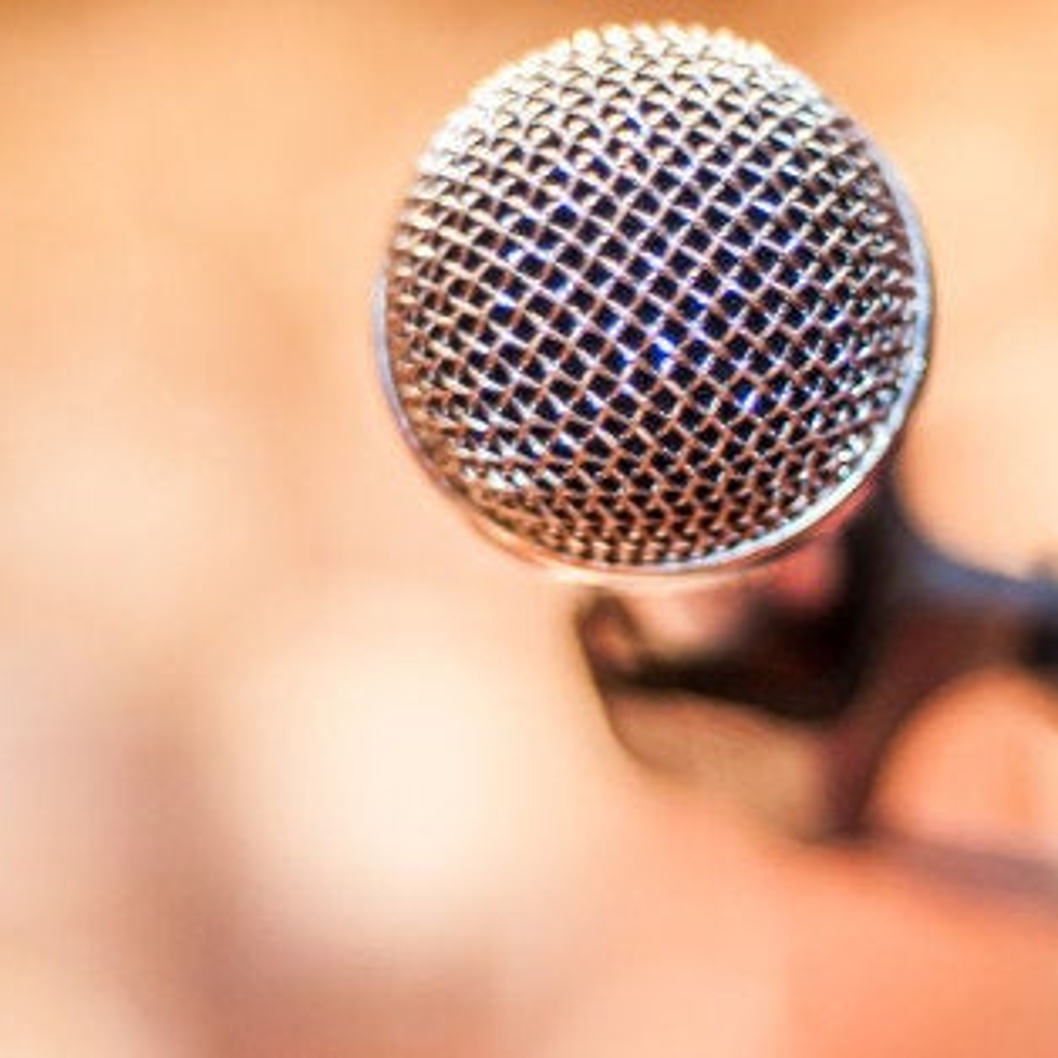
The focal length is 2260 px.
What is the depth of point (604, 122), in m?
0.214
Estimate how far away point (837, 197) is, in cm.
21.7
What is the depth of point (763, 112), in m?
0.215
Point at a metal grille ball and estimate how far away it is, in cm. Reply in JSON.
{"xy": [655, 304], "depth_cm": 20.7}
